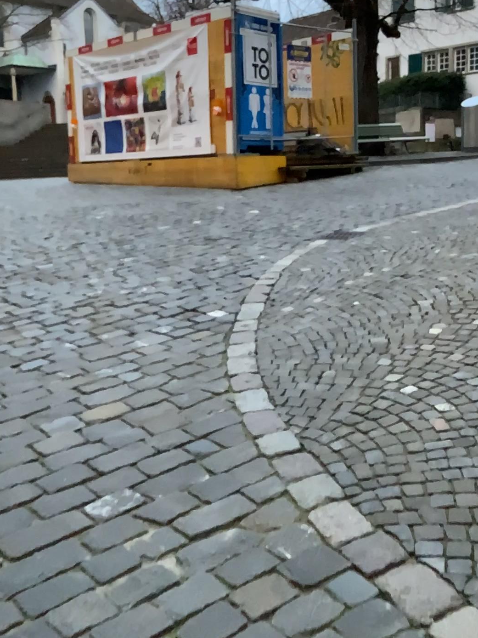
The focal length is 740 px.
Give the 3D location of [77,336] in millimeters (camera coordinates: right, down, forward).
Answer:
(-915, 95, 4227)

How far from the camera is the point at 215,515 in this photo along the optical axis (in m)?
2.41

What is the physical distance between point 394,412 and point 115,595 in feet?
4.64

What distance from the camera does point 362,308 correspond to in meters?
4.46

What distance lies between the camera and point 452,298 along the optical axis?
14.5 ft

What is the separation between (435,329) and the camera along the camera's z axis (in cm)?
391

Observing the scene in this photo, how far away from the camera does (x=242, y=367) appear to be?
12.2 feet

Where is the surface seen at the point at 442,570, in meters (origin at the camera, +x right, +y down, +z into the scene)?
(0.56, 0.69, 2.06)

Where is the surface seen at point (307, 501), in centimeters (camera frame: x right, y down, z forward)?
(23, 60, 246)

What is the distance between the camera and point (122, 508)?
2.46 m

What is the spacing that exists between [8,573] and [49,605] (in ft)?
0.67

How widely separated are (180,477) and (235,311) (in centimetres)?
206

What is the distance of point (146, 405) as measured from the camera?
10.8 feet

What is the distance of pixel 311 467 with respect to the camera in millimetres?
2681

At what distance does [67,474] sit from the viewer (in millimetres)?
2686
